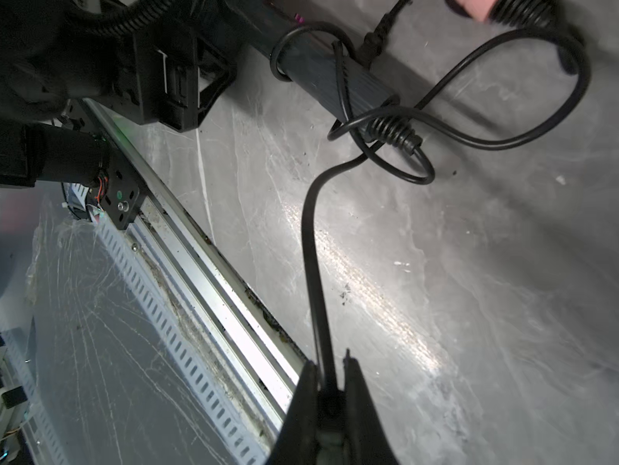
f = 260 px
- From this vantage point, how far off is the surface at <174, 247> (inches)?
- 13 inches
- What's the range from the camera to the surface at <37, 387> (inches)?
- 20 inches
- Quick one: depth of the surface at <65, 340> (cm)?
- 46 centimetres
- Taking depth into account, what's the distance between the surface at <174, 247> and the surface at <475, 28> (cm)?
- 35 centimetres
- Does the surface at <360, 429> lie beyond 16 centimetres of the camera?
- no
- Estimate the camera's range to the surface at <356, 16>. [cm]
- 21 centimetres
